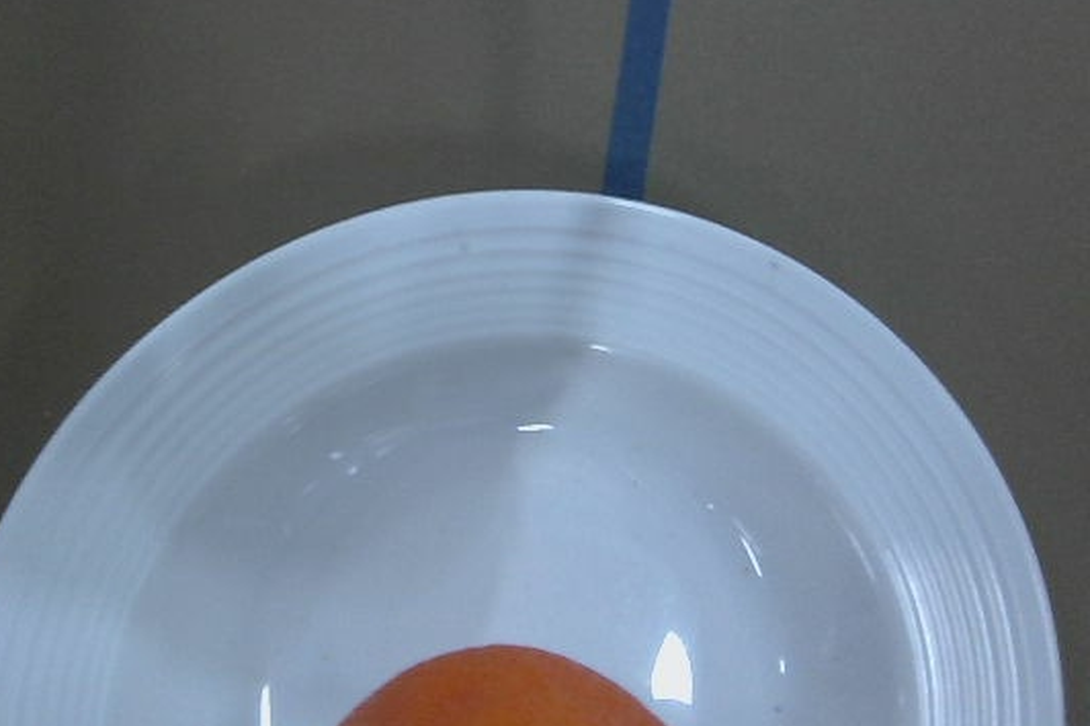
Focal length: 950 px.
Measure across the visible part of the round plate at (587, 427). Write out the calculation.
Real span ≈ 18.7 cm
Edges: (25, 482), (1002, 482)
Span in pixels = 1002 − 25 = 977 px
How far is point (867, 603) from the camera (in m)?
0.20
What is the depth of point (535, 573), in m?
0.21
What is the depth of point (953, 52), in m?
0.23
